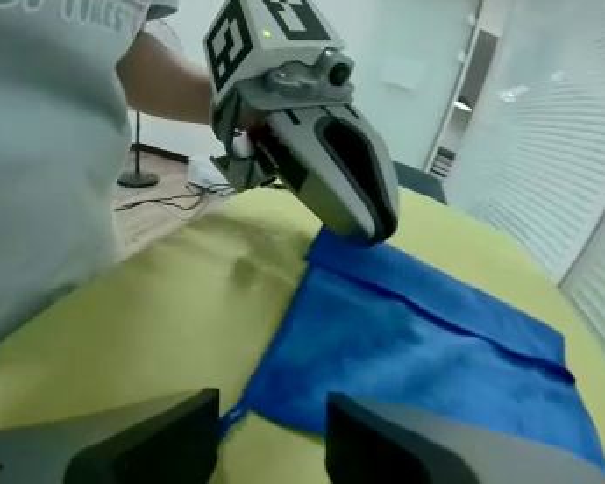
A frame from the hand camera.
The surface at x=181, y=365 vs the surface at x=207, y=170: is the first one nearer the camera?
Yes
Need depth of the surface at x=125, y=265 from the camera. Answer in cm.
Roughly 16.4 cm
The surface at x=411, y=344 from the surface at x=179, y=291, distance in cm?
Roughly 16.7 cm
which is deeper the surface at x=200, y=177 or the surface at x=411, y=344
The surface at x=200, y=177
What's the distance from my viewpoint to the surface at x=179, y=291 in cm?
Roughly 16.0 cm
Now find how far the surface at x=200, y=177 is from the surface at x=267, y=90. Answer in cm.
Roughly 240.1 cm
